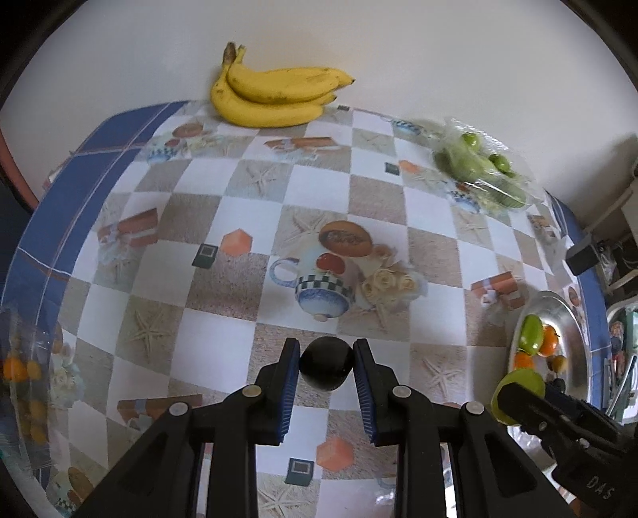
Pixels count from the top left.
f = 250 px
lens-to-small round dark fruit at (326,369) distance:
10.7 cm.
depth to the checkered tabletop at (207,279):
19.7 cm.
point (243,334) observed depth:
18.4 cm.
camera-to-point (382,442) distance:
6.6 cm.
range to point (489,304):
22.6 cm.
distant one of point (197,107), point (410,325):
Point (197,107).
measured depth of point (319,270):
21.4 cm.
